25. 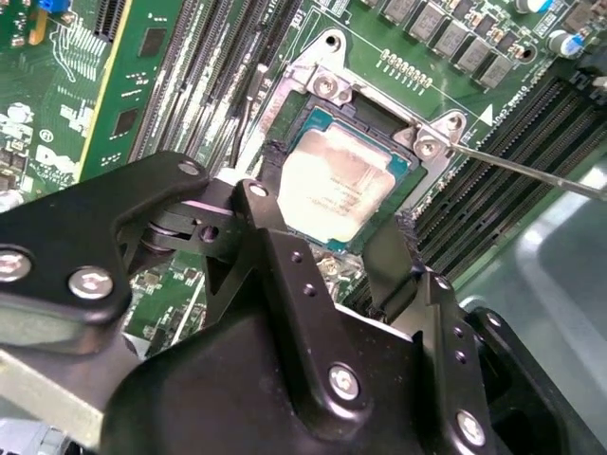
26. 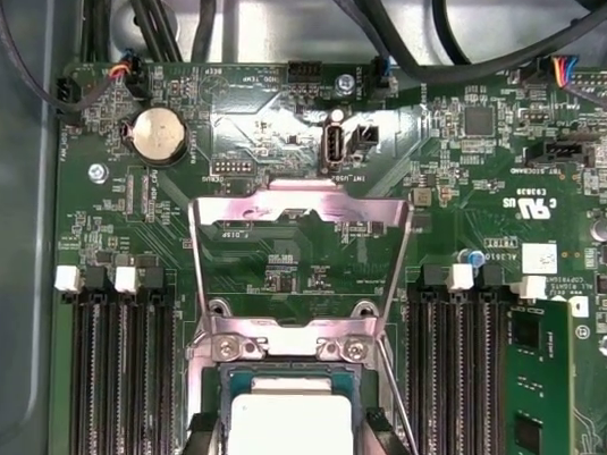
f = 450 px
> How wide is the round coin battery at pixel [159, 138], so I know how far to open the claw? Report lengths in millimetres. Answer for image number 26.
20
